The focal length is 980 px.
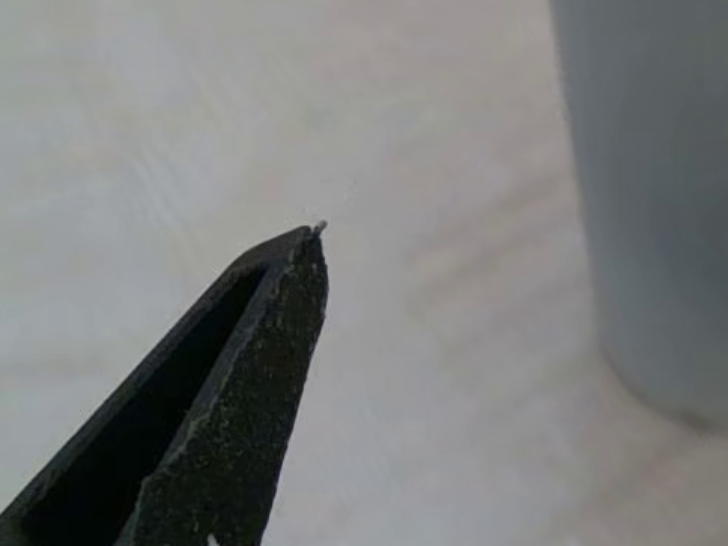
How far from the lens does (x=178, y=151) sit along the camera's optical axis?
0.272 meters

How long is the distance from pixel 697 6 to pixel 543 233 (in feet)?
0.392

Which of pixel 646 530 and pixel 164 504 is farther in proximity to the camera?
pixel 646 530

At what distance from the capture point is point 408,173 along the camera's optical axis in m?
0.252

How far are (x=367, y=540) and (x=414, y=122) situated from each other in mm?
122

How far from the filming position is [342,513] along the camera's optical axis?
18.7cm

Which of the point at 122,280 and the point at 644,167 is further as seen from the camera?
the point at 122,280

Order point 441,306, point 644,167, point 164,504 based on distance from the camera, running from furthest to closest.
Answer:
point 441,306
point 644,167
point 164,504

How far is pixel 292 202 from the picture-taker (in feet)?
0.823

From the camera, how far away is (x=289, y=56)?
29.4 centimetres

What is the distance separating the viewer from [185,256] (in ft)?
0.801

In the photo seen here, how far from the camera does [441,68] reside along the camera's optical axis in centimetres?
28.0

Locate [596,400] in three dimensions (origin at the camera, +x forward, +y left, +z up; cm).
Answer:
(19.4, -4.6, -2.6)

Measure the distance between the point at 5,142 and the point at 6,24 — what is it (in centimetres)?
6.0

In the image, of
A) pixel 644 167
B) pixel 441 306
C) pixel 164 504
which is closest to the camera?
pixel 164 504

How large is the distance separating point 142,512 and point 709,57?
8.2 centimetres

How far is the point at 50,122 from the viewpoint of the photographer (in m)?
0.290

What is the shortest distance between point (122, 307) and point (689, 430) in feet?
0.418

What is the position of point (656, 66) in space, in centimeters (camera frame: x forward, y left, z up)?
(12.3, -3.7, 2.7)

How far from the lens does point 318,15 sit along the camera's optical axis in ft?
1.006

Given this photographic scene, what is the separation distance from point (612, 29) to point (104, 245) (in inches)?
6.18

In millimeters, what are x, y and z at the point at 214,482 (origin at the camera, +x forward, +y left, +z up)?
(92, 13, -19)

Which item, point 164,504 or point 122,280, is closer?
point 164,504
